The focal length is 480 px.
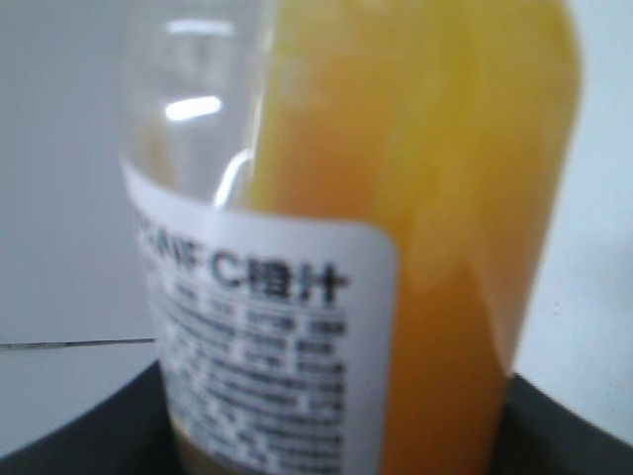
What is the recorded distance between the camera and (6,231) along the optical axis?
0.316 m

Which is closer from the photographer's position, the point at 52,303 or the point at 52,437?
the point at 52,437

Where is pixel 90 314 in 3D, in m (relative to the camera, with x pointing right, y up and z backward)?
(-0.159, -0.063, -0.340)

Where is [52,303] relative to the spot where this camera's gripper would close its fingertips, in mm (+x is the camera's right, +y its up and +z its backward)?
(-181, -21, -209)

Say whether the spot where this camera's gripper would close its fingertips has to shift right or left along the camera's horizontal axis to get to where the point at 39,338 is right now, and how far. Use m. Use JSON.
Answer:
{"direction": "left", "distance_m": 0.188}

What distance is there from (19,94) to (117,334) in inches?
6.85

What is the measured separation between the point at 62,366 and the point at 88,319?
0.035m

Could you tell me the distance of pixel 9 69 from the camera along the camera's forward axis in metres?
0.316

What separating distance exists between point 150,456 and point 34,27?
33.6cm

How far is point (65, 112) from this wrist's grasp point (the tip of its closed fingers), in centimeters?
29.0

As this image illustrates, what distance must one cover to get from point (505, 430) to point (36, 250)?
0.331 m

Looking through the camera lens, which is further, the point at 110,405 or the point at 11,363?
the point at 11,363

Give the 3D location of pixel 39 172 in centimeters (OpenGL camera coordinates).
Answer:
(-18.6, 3.4, -32.4)

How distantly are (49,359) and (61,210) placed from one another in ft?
0.331

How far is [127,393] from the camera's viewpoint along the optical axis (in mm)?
84

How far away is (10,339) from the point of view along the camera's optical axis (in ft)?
1.039

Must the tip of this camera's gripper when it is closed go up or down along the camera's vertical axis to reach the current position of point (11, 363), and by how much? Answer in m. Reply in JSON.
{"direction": "down", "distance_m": 0.059}

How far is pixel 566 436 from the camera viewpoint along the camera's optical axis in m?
0.070

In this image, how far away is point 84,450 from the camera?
6.6 cm

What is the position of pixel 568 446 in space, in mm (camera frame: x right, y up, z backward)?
(34, -31, -67)

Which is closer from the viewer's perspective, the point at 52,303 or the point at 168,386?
the point at 168,386

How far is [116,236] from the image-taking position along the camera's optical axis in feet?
1.128

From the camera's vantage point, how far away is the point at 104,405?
80 millimetres

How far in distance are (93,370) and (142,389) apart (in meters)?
0.296

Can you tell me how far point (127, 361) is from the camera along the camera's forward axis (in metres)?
0.351
